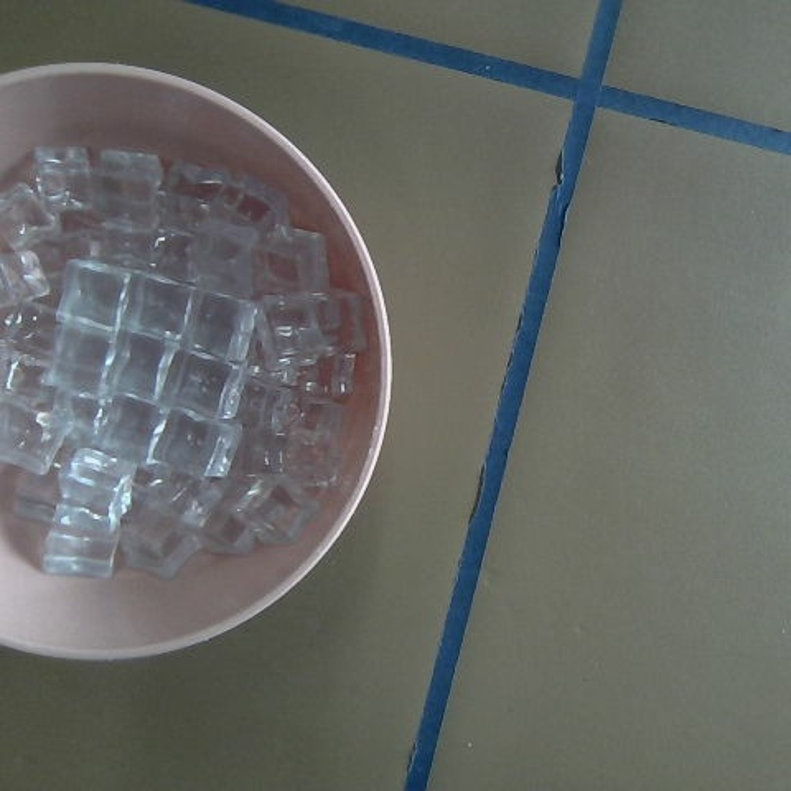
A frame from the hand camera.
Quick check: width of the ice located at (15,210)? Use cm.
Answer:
That'd be about 2.2 cm.
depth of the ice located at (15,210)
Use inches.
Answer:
About 11.7 in from the camera.
